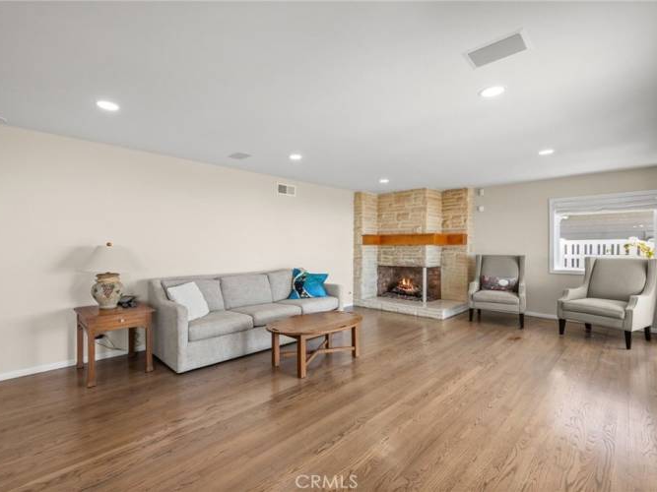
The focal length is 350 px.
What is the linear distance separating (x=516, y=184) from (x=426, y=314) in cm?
270

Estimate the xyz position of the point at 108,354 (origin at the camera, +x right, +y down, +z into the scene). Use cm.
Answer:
(-236, 117, 366)

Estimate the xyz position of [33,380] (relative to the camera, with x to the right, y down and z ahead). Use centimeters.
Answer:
(-264, 121, 304)

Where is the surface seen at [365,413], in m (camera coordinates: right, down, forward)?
(0.27, 1.21, 2.52)

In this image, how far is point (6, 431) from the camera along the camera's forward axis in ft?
7.33

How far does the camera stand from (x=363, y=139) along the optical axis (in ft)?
11.5

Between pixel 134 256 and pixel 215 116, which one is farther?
pixel 134 256

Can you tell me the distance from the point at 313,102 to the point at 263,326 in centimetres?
247

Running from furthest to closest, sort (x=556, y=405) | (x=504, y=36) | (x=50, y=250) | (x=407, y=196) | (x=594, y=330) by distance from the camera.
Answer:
(x=407, y=196) > (x=594, y=330) > (x=50, y=250) > (x=556, y=405) > (x=504, y=36)

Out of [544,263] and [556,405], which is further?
[544,263]

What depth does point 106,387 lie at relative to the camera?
9.60 feet

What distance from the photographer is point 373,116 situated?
2.89 metres

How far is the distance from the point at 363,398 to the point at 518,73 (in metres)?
2.51

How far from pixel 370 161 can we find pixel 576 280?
3840 mm

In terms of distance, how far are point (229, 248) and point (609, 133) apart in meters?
4.41

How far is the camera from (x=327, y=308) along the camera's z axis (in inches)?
189

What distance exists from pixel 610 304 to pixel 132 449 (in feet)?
17.1

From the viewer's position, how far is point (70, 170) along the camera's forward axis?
340 centimetres

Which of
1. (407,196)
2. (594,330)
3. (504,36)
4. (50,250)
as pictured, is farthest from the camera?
(407,196)

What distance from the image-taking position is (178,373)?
127 inches

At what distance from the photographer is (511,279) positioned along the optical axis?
561cm

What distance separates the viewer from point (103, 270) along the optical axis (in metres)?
3.17

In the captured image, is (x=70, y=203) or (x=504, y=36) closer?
(x=504, y=36)
